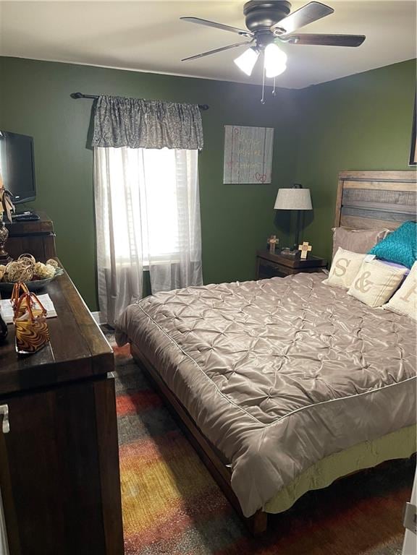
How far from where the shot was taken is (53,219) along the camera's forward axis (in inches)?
150

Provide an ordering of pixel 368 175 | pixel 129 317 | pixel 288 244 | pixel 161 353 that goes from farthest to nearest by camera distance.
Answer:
pixel 288 244 → pixel 368 175 → pixel 129 317 → pixel 161 353

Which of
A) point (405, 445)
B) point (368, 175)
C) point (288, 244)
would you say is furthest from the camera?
point (288, 244)

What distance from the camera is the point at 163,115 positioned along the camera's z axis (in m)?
3.94

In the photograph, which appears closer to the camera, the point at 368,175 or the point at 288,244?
the point at 368,175

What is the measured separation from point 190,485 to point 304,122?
12.9ft

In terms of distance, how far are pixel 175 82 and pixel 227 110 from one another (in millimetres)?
623

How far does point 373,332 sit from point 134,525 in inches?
67.6

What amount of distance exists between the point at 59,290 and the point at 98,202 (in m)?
2.19

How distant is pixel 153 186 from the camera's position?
411 centimetres

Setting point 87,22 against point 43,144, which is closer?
point 87,22

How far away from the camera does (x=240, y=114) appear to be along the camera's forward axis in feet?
14.3

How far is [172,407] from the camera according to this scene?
264cm

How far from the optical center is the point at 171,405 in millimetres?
2652

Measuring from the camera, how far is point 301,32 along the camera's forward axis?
2682 millimetres

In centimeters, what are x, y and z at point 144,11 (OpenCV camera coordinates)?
(-36, -152, 233)

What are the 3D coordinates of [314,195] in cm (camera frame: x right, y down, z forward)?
(118, -91, 454)

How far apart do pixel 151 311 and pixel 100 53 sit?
2.09 m

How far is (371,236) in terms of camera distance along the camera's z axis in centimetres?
357

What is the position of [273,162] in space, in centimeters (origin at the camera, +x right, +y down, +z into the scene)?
(74, -131, 467)

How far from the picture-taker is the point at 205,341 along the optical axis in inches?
93.9

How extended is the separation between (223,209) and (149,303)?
1.86m

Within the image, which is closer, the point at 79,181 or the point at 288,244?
the point at 79,181
